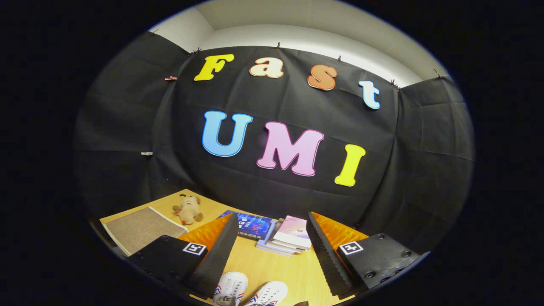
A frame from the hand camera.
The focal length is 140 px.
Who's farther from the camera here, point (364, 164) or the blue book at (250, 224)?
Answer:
point (364, 164)
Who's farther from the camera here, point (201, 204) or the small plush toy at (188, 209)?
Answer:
point (201, 204)
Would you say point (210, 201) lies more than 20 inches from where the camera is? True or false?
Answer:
true
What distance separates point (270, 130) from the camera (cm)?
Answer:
around 81.1 centimetres
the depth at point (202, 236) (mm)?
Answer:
around 82 millimetres
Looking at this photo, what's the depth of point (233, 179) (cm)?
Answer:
around 84.8 centimetres
